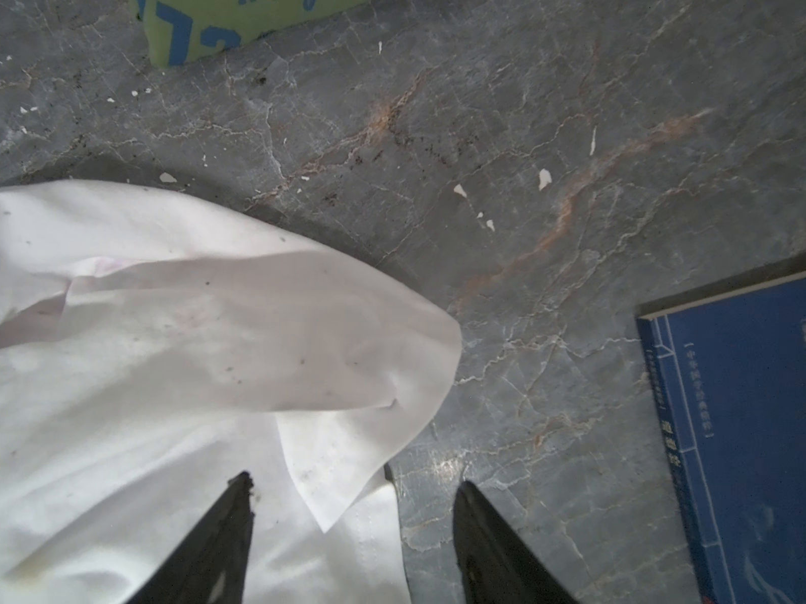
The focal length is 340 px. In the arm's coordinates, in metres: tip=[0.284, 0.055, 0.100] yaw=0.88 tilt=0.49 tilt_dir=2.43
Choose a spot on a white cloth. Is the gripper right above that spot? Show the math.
White cloth: pixel (135, 345)
Where the gripper would land: (362, 405)
Gap right in the image ~ -0.111 m
Gap up in the image ~ 0.033 m
Image right, in the arm's axes = (cos(yaw), sin(yaw)) = (cos(0.88), sin(0.88)) = (0.637, 0.771)
Image up, in the arm's axes = (-sin(yaw), cos(yaw)) = (-0.771, 0.637)
Move = gap right * image right + gap up * image up = -0.111 * (0.637, 0.771) + 0.033 * (-0.771, 0.637) = (-0.096, -0.065) m
Target = tip + move = (0.284, 0.055) + (-0.096, -0.065) = (0.188, -0.010) m
Distance to move = sqrt((-0.096)**2 + (-0.065)**2) = 0.116 m
Lined up (within 0.02 m)? 0.116 >= 0.02, so no
